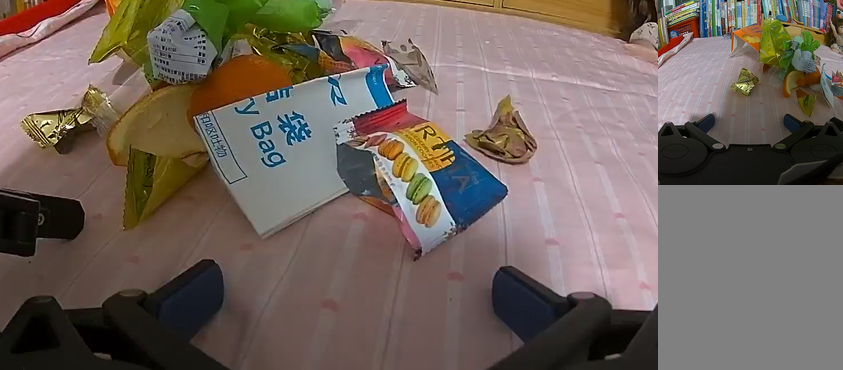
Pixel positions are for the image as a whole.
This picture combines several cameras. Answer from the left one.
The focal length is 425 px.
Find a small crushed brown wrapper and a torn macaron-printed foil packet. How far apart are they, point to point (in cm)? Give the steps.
Small crushed brown wrapper: pixel (505, 139), depth ≈ 21.9 cm
Torn macaron-printed foil packet: pixel (417, 175), depth ≈ 16.6 cm
Difference in the image plane ≈ 5.9 cm
Depth difference = 21.9 − 16.6 = 5.3 cm
Straight-line distance = √(difference in the image plane² + depth difference²) = √(5.9² + 5.3²) = 7.9 cm
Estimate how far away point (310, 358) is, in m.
0.13
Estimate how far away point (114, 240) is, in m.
0.16
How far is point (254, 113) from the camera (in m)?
0.19
